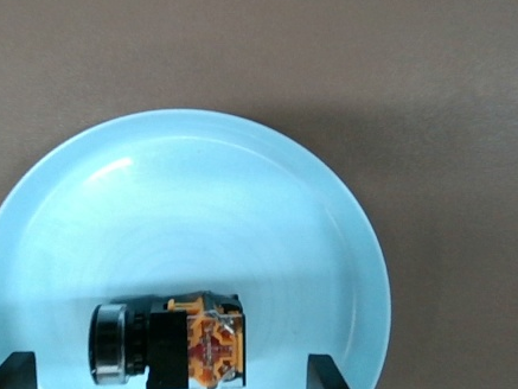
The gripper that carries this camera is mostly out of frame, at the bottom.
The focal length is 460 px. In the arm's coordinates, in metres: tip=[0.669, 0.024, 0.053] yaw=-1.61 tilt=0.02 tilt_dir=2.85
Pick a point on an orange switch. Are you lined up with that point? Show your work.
Orange switch: pixel (167, 346)
Where the gripper would land: (175, 350)
Offset right in the image ≈ -0.003 m
Offset up in the image ≈ 0.002 m
Image right, in the arm's axes = (cos(yaw), sin(yaw)) = (cos(-1.61), sin(-1.61)) = (-0.039, -0.999)
Image up, in the arm's axes = (-sin(yaw), cos(yaw)) = (0.999, -0.039)
Move = offset right · image right + offset up · image up = -0.003 · (-0.039, -0.999) + 0.002 · (0.999, -0.039) = (0.002, 0.003) m
New position = tip + move = (0.669, 0.024) + (0.002, 0.003) = (0.671, 0.027) m
Length of the move = √(0.002² + 0.003²) = 0.004 m
Lined up (within 0.02 m)? 0.004 < 0.02, so yes
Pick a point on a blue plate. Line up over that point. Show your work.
Blue plate: pixel (173, 202)
Where the gripper would land: (175, 350)
Offset right in the image ≈ 0.000 m
Offset up in the image ≈ 0.059 m
Image right, in the arm's axes = (cos(yaw), sin(yaw)) = (cos(-1.61), sin(-1.61)) = (-0.039, -0.999)
Image up, in the arm's axes = (-sin(yaw), cos(yaw)) = (0.999, -0.039)
Move = offset right · image right + offset up · image up = 0.000 · (-0.039, -0.999) + 0.059 · (0.999, -0.039) = (0.059, -0.002) m
New position = tip + move = (0.669, 0.024) + (0.059, -0.002) = (0.728, 0.022) m
Length of the move = √(0.059² + (-0.002)²) = 0.059 m
Lined up already (within 0.02 m)? 0.059 ≥ 0.02, so no
